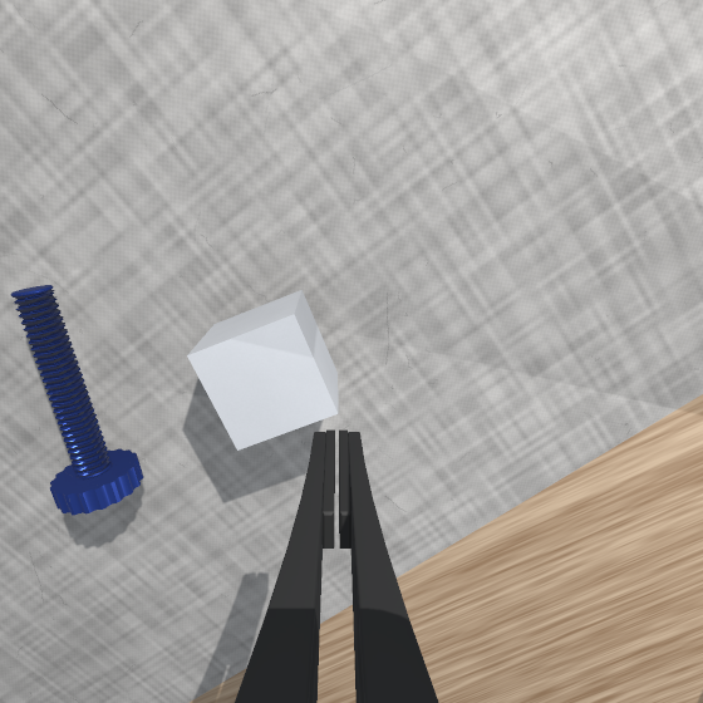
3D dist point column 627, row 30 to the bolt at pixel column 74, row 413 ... 11.0 in
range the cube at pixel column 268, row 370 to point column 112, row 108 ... 4.9 in
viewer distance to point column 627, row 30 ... 7.8 in
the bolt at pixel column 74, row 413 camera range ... 8.5 in
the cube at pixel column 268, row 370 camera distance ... 7.6 in
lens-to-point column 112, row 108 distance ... 7.9 in
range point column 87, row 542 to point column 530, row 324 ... 10.3 in
